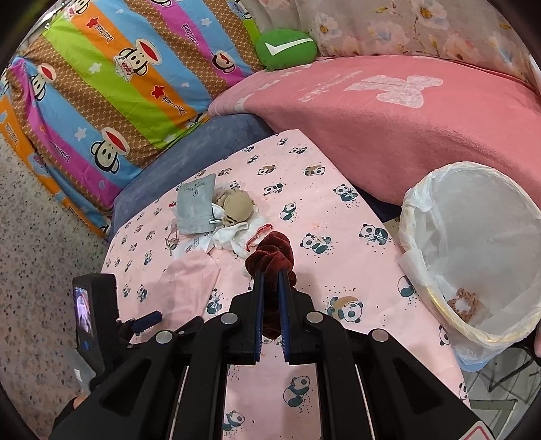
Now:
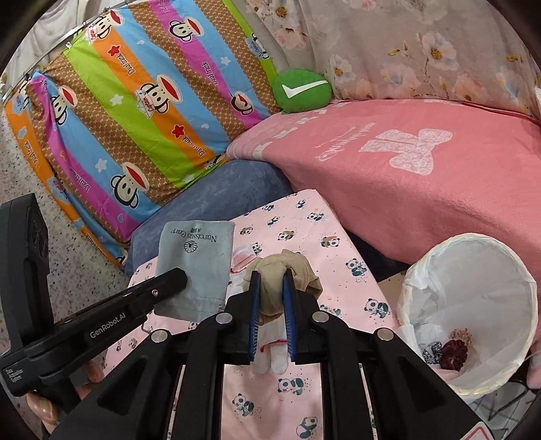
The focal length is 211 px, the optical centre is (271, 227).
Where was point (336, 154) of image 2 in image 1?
[320, 95]
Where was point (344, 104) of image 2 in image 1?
[330, 60]
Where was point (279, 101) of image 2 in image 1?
[263, 59]
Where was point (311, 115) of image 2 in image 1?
[295, 69]
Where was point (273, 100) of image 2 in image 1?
[256, 58]
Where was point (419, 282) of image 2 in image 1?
[421, 202]
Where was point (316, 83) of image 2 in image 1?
[301, 40]
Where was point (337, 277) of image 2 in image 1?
[325, 204]
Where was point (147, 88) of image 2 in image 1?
[126, 52]
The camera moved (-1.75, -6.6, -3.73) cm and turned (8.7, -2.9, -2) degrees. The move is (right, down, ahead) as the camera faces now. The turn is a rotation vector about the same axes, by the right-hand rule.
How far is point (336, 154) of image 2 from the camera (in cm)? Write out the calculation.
In image 1: (320, 95)
Lens distortion: too large to triangulate
Depth ≈ 52.5 cm
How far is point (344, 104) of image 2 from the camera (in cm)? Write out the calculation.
In image 1: (330, 60)
Lens distortion: too large to triangulate
Depth ≈ 93.6 cm
